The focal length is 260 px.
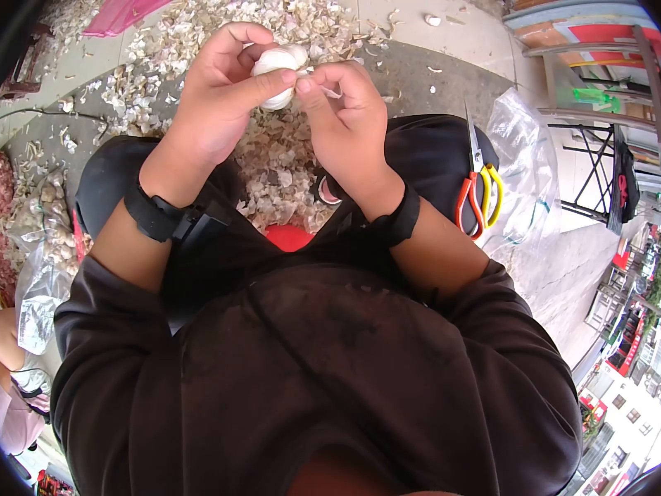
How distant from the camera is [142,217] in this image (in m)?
0.168

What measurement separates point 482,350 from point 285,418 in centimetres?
16.1

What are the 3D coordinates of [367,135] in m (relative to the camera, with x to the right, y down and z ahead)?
(0.030, -0.094, 0.197)

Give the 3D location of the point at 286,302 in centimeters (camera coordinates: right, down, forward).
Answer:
(-3.9, 4.8, 22.0)

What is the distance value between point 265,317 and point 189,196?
12.4cm

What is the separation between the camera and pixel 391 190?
0.241 meters

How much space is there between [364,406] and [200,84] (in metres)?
0.250

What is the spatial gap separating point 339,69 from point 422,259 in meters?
0.204

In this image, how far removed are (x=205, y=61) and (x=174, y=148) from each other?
0.235 ft

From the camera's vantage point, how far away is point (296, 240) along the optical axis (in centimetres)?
69.1

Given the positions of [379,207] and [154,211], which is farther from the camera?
[379,207]

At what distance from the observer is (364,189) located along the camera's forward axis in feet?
0.759

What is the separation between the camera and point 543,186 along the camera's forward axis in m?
0.329

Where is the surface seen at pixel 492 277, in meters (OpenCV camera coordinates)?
(0.197, 0.036, 0.263)

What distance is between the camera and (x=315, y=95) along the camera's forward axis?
7.31 inches

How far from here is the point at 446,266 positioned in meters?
0.258

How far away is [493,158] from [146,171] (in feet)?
1.323

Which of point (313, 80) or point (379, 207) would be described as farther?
point (379, 207)

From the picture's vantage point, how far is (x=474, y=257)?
0.269 metres

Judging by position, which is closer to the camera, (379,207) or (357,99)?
(357,99)

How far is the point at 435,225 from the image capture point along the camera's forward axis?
0.258 m
